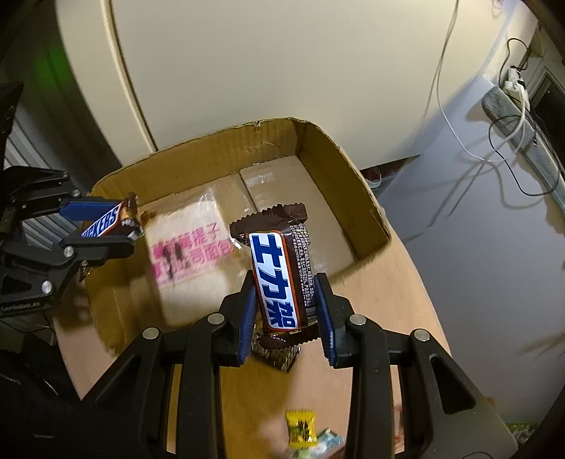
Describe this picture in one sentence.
A black gripper holds a brown-wrapped snack bar with a blue and white label above a table with an open cardboard box, while another robot arm reaches in from the left.
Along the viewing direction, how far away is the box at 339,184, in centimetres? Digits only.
21.8
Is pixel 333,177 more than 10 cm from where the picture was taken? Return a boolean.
true
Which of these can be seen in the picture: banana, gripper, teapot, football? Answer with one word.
Gripper
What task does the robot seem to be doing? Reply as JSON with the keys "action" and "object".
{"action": "picking up or packing", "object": "wrapped snack bar"}
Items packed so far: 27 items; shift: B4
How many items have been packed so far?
27 items so far
